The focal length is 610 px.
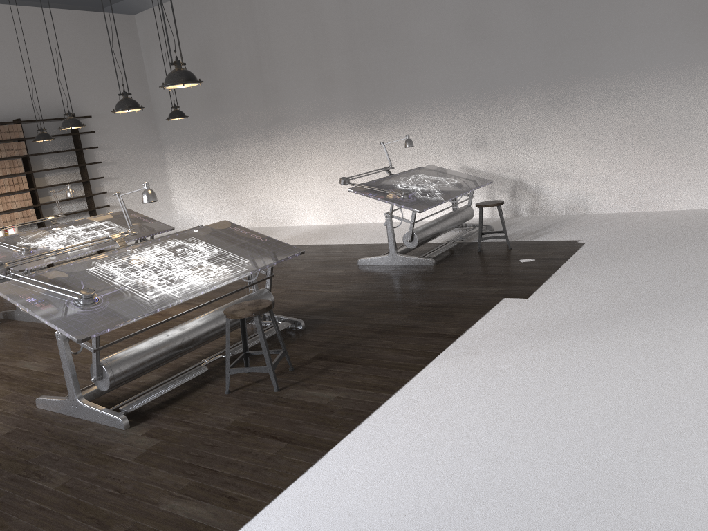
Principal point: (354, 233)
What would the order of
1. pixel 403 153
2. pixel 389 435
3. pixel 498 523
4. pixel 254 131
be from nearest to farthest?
pixel 498 523 < pixel 389 435 < pixel 403 153 < pixel 254 131

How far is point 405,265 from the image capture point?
22.0 feet

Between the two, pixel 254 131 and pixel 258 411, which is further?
pixel 254 131

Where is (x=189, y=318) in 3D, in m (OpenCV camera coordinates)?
(-1.58, 0.81, 5.86)

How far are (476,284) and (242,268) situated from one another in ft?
7.25

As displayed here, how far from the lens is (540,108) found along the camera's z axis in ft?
26.7

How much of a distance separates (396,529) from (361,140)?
25.7ft

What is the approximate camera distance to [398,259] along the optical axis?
675 centimetres

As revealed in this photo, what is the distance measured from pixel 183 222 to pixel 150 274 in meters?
8.57

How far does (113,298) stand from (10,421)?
1.10 meters

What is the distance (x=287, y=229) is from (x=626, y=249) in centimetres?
606

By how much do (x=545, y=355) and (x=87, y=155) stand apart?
9710mm

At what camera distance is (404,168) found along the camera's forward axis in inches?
372

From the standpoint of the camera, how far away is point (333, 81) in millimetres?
9821

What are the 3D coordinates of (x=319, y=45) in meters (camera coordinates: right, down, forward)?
(-0.55, -3.01, 9.82)

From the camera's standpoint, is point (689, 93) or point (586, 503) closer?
point (586, 503)

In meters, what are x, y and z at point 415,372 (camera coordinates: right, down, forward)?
(0.39, 0.87, 3.84)

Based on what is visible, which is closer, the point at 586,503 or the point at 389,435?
the point at 586,503

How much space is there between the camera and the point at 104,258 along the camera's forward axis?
4431 mm

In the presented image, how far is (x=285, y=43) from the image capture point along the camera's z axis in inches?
401

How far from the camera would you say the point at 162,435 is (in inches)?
137

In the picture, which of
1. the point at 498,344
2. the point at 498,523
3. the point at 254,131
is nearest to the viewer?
the point at 498,523

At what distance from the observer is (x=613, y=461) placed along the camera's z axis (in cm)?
262
